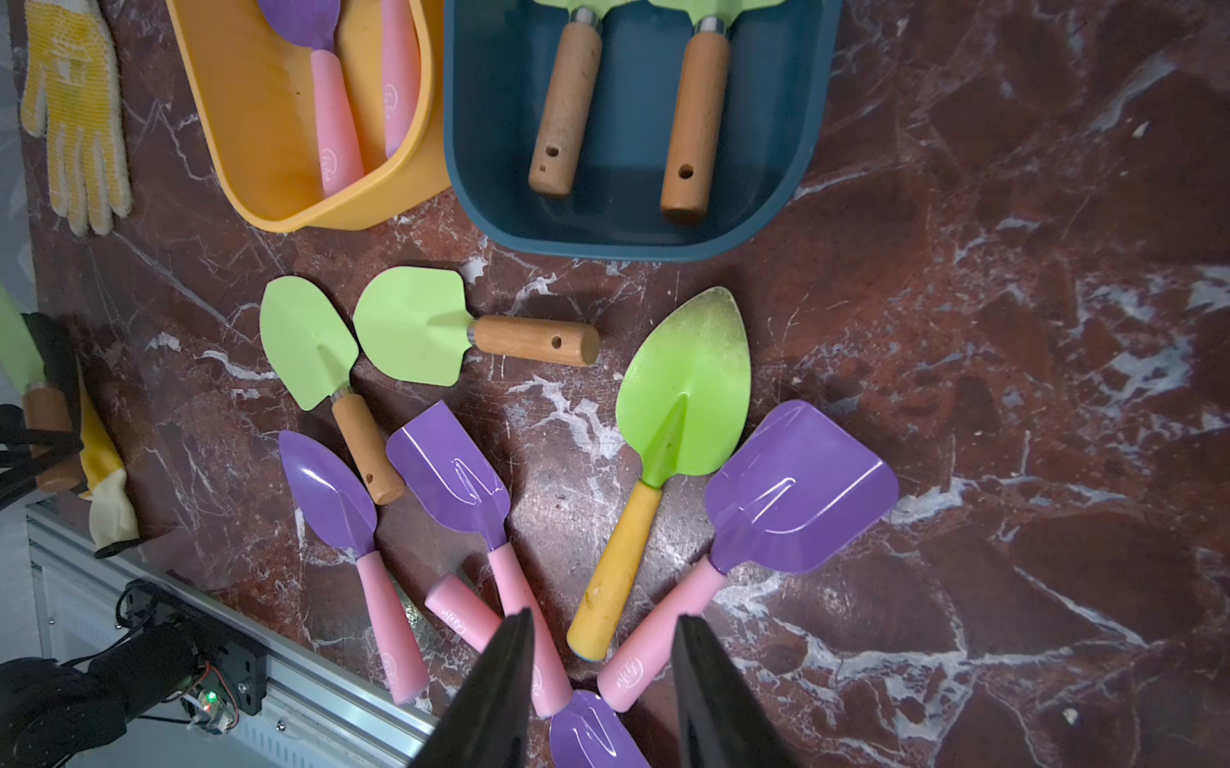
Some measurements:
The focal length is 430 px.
Q1. Which of the purple shovel at (330, 494) or the green shovel at (685, 390) could be slid right, as the camera sees it, without getting any closer to the other?
A1. the green shovel

Q2. If a vertical line is drawn on the image halfway between the purple shovel at (330, 494) and the green shovel at (685, 390), is the purple shovel at (330, 494) to its right or left?
A2. left

